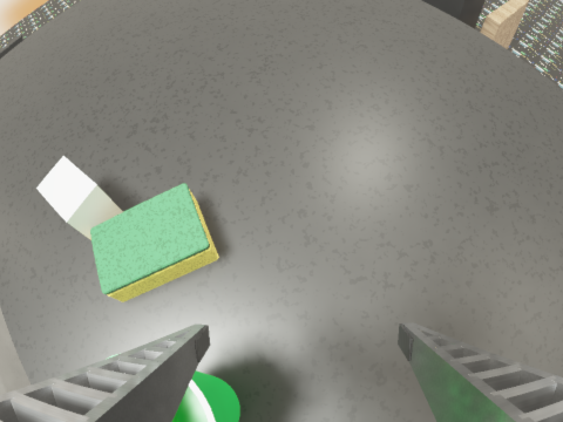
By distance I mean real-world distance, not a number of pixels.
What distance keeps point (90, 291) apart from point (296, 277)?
19.1cm

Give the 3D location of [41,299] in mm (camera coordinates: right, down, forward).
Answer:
(-243, 89, 267)

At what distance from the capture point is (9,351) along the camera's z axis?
0.588m

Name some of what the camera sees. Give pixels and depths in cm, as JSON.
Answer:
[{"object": "sponge", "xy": [151, 244], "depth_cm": 25.0}, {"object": "block", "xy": [76, 197], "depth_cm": 24.5}]

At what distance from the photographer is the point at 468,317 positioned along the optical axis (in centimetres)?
23.6

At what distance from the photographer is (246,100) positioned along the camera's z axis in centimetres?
35.8

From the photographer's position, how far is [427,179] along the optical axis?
29.6 centimetres

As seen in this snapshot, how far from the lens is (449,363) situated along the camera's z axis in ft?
0.234

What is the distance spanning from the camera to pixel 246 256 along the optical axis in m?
0.276

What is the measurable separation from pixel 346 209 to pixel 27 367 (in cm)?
35.0

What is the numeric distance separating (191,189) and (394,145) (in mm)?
204

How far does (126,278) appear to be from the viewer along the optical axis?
238 mm

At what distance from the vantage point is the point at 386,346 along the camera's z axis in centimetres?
23.3

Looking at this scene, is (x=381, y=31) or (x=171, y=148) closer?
(x=171, y=148)

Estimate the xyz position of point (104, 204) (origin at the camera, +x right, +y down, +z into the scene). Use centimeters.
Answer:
(-15.7, -0.6, 26.7)

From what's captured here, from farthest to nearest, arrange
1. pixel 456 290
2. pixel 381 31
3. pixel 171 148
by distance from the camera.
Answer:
pixel 381 31 > pixel 171 148 > pixel 456 290

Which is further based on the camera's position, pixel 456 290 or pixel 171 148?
pixel 171 148

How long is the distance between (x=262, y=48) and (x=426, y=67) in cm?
21.5
